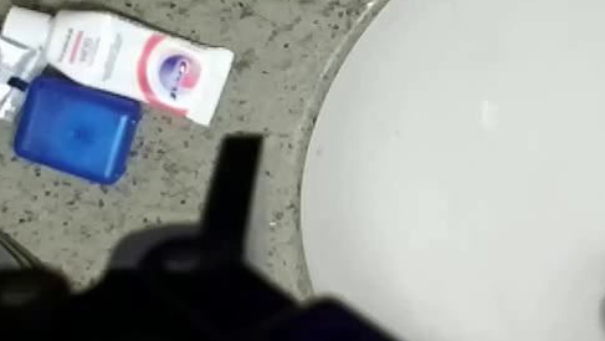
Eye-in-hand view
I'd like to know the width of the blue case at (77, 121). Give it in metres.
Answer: Best guess: 0.051 m.
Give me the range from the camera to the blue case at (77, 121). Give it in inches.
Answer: Around 16.3 in.
